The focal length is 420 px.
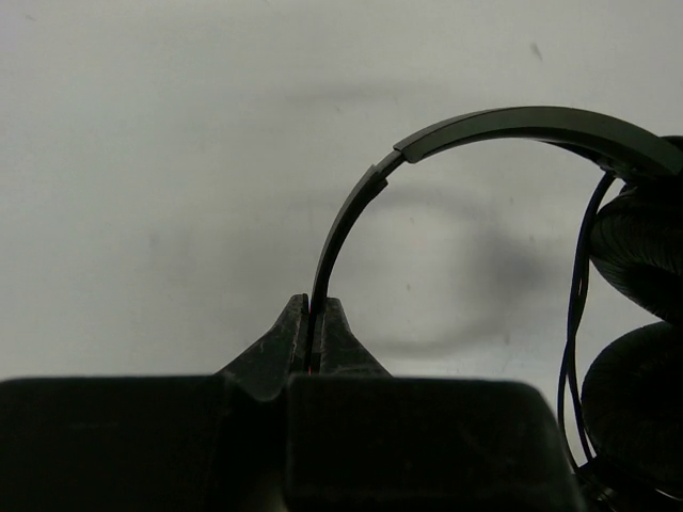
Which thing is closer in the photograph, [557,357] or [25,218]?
[557,357]

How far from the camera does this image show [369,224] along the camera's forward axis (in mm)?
258

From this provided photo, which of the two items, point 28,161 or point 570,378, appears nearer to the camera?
point 570,378

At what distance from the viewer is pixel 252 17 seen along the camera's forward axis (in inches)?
10.21

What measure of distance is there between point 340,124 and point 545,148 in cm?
12.2

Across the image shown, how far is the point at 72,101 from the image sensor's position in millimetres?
276

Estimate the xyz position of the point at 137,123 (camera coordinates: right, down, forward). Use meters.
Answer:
(-0.128, -0.090, 0.272)

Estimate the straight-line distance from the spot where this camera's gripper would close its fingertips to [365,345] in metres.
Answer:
0.122

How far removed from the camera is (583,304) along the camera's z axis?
0.242 m

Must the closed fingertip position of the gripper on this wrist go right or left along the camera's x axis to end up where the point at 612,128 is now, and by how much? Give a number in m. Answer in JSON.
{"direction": "right", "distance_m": 0.078}

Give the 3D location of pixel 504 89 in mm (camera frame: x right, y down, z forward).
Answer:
(100, -101, 245)

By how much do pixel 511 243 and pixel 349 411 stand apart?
24.2cm

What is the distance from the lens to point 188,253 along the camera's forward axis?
10.74 inches

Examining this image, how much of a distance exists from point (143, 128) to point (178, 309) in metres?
0.121

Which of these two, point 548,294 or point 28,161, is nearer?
point 548,294

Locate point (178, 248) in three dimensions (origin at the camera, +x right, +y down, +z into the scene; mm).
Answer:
(-101, -8, 273)

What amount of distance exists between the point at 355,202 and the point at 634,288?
105mm

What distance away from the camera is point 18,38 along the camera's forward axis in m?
0.278

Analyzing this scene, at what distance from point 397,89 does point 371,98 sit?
1.6 cm

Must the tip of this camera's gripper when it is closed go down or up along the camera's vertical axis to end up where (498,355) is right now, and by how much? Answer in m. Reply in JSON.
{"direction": "down", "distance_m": 0.042}

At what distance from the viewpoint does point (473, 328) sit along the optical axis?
25.5 cm

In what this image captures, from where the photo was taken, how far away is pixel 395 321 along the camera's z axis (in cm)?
26.0

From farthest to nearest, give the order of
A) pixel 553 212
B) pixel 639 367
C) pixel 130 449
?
1. pixel 553 212
2. pixel 639 367
3. pixel 130 449

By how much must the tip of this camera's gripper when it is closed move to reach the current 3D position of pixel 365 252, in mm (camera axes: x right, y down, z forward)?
(25, -22, 110)

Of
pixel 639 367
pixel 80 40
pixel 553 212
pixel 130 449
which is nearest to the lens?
pixel 130 449

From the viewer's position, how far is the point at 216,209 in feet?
0.883

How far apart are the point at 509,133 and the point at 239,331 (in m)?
0.210
